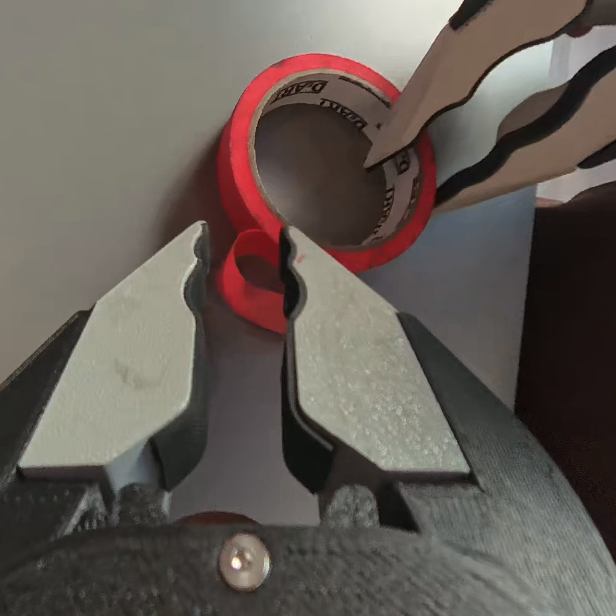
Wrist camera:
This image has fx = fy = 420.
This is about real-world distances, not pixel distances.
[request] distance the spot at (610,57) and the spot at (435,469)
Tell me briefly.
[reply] Straight line: 6.6 inches.
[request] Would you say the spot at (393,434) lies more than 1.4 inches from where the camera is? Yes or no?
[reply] Yes.
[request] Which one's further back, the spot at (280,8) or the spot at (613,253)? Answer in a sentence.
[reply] The spot at (613,253) is farther.
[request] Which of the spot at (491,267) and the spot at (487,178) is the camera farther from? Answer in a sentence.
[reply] The farther one is the spot at (491,267).
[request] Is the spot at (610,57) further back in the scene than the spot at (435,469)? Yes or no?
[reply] Yes.
